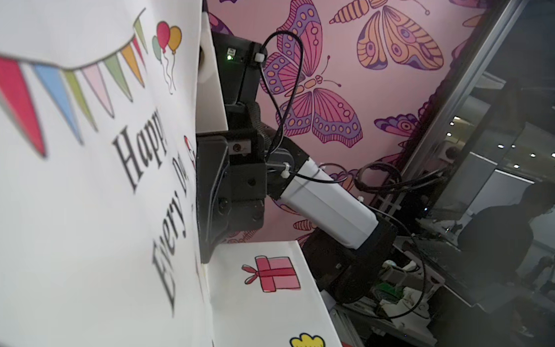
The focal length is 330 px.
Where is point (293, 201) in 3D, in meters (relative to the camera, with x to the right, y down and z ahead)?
(0.015, 0.032, 0.421)

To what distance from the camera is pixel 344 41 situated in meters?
0.710

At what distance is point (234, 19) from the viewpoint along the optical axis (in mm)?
669

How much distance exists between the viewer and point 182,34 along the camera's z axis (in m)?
0.137

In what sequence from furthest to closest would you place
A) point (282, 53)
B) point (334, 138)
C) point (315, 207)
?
point (334, 138), point (282, 53), point (315, 207)

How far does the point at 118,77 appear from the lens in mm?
72

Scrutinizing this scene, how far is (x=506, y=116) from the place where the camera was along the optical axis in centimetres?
65.3

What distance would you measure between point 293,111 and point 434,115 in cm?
26.5

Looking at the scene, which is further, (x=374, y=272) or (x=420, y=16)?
(x=420, y=16)

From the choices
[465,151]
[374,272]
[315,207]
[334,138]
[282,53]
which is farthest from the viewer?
[334,138]

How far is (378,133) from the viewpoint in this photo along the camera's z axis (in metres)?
0.761

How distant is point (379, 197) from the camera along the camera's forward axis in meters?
0.775

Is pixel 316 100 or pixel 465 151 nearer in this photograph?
pixel 465 151

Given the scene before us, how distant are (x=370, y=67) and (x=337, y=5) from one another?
12.5 centimetres

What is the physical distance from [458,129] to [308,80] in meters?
0.296

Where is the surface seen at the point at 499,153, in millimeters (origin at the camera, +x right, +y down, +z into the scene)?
(386, -30, 732)

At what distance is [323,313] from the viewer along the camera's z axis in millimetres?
181

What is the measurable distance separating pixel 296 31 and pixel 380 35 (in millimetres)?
157

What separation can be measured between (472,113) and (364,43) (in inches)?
9.26

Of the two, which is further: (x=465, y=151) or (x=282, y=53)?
(x=282, y=53)

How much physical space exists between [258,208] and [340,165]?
519 millimetres

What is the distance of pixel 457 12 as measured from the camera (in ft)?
2.390

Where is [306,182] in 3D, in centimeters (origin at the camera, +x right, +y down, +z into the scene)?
(2.9, 1.1, 41.8)
